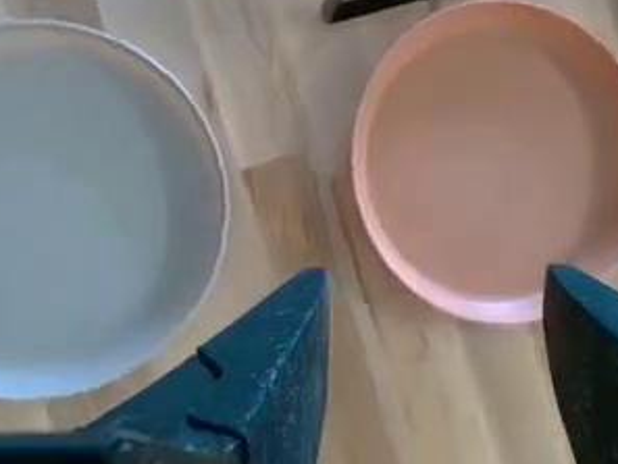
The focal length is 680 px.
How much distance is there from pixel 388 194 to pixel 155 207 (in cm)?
12.9

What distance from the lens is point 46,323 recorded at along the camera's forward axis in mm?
367

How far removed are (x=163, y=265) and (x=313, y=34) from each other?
0.501ft

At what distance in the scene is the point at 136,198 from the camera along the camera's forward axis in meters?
0.370

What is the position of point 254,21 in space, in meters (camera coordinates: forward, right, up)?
(0.375, -0.030, 0.118)

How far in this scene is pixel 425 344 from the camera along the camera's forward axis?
1.303 feet

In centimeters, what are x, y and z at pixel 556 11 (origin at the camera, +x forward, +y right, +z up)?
(39.8, 15.5, 13.8)

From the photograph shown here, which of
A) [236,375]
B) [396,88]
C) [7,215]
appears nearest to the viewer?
[236,375]

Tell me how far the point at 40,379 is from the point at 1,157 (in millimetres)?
115

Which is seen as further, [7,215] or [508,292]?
[508,292]

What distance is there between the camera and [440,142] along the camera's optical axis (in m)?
0.392

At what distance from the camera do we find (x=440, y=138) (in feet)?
1.284

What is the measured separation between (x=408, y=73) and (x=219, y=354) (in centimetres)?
33.5

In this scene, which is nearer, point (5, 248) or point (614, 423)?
point (614, 423)

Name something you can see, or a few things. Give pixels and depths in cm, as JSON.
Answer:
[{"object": "salmon plate", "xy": [502, 184], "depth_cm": 39.8}]

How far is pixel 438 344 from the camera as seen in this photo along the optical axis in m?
0.398

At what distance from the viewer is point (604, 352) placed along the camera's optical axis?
0.081m

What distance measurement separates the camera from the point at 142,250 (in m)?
0.372
